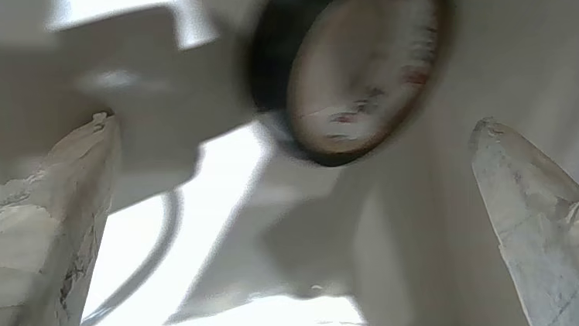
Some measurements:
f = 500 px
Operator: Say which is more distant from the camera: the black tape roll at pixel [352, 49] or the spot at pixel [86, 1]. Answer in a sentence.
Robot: Depth comparison of the black tape roll at pixel [352, 49] and the spot at pixel [86, 1]: the farther is the black tape roll at pixel [352, 49].
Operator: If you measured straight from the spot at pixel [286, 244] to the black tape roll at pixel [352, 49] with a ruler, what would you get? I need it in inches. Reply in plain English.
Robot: Straight-line distance, the spot at pixel [286, 244] to the black tape roll at pixel [352, 49]: 3 inches.
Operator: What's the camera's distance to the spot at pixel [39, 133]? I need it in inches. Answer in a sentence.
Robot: The spot at pixel [39, 133] is at a depth of 4 inches.
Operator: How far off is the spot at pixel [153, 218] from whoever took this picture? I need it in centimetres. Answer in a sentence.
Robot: Along the camera's viewing axis, the spot at pixel [153, 218] is 14 centimetres out.
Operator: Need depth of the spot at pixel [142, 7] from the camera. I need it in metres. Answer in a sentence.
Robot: In camera coordinates, the spot at pixel [142, 7] has a depth of 0.11 metres.
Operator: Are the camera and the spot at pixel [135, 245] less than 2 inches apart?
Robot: No
